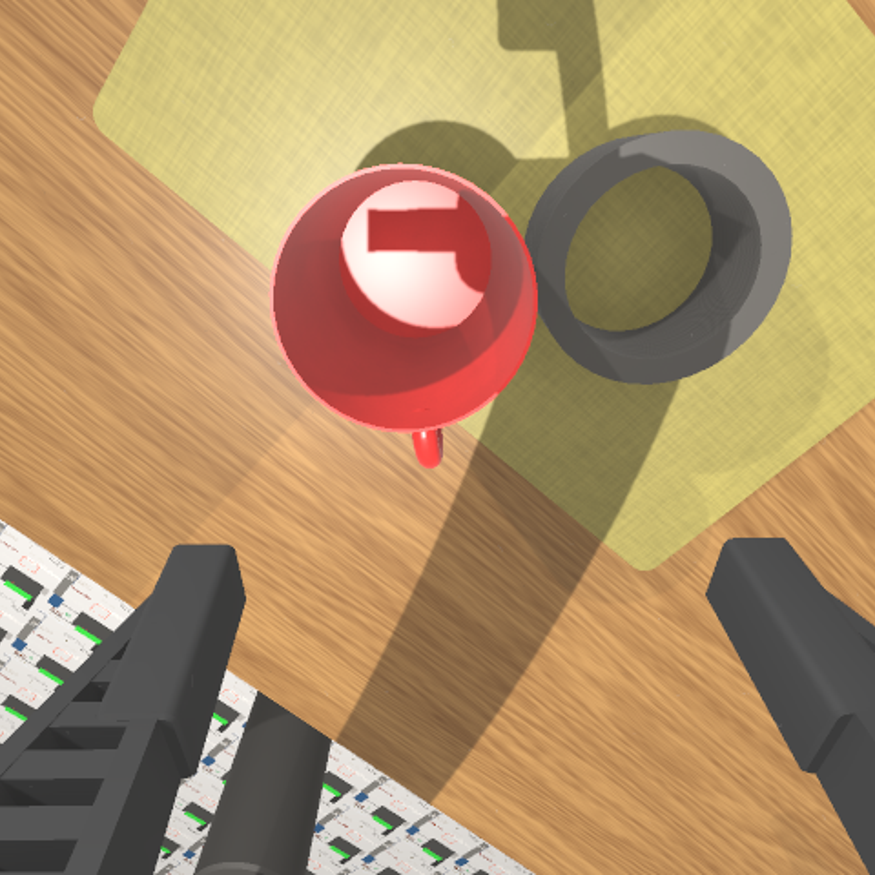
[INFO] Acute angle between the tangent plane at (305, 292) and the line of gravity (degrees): 3
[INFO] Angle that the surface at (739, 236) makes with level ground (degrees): 90
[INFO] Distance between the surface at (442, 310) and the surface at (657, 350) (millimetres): 101
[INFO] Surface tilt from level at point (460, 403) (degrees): 89
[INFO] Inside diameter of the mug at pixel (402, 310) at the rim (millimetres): 85
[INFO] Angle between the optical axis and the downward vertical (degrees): 24
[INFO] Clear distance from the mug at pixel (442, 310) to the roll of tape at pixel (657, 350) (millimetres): 9
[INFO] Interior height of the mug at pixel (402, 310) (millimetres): 102
